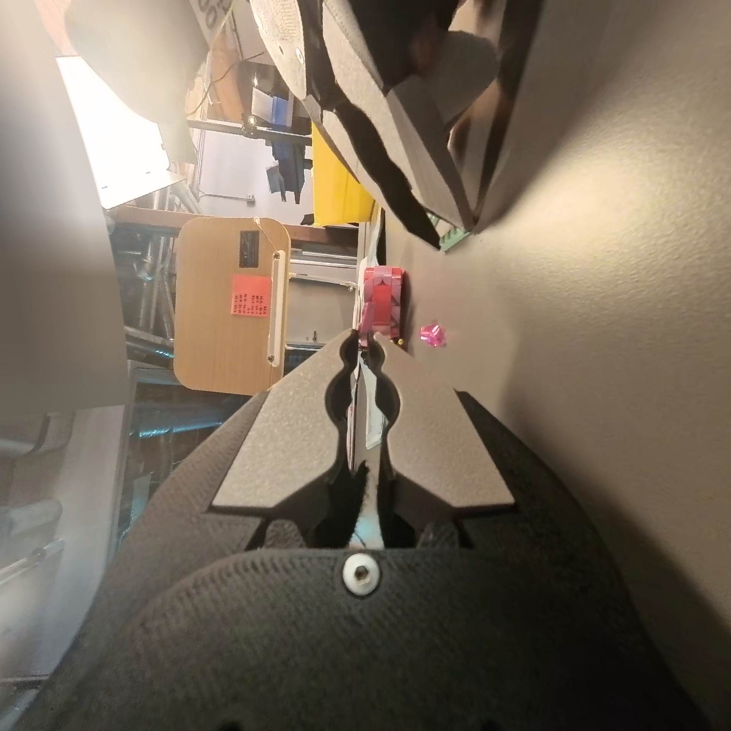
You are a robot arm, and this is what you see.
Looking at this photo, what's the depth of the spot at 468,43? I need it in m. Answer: About 0.132 m.
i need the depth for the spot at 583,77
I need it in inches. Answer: Looks like 3.5 in.
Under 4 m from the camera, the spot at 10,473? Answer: yes
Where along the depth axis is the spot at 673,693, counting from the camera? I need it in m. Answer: 0.042 m or so.
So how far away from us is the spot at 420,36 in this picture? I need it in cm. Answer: About 12.2 cm.
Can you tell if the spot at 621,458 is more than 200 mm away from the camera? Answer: no
